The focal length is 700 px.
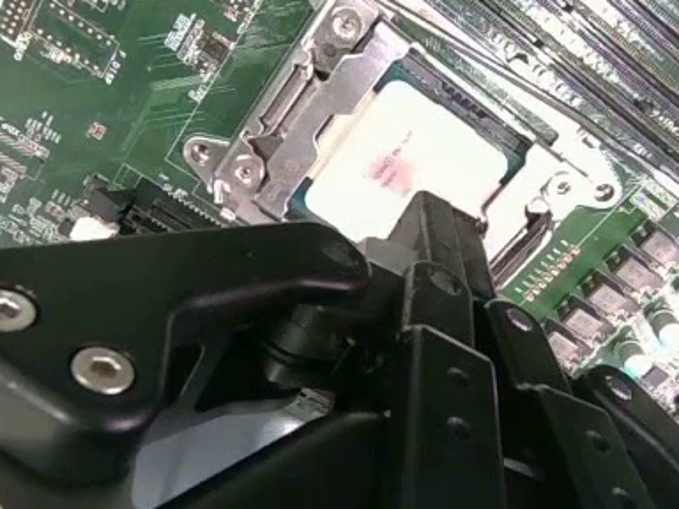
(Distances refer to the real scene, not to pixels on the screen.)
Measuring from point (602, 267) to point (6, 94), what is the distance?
0.560 ft

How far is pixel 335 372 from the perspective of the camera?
11.6 cm

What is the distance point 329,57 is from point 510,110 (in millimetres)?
48

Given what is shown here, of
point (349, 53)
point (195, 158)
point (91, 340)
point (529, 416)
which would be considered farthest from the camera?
point (195, 158)

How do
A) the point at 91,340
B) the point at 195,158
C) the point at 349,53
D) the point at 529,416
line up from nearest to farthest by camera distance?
the point at 91,340, the point at 529,416, the point at 349,53, the point at 195,158

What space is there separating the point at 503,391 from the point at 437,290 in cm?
2.3

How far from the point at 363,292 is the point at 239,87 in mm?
89

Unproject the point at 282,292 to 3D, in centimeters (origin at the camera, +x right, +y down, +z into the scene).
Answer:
(-0.8, 0.6, 10.4)

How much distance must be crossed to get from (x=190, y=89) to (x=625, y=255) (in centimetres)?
12.7

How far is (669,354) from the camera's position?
0.214 metres

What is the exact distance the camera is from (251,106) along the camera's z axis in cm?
18.6

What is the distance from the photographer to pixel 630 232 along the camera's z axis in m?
0.195

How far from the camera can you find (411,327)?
10.2cm

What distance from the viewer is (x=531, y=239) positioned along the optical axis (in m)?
0.193

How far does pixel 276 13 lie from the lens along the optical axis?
0.174 meters

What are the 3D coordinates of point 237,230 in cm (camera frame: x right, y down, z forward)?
(-1.5, -0.4, 10.9)

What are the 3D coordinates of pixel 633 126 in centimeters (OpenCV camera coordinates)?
(7.7, -3.4, 17.9)

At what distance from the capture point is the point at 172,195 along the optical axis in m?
0.200

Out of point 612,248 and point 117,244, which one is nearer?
point 117,244

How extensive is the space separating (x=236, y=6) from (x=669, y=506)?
5.67 inches

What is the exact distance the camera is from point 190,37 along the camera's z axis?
179 mm

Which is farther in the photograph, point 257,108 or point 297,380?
point 257,108

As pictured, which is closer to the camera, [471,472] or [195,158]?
[471,472]
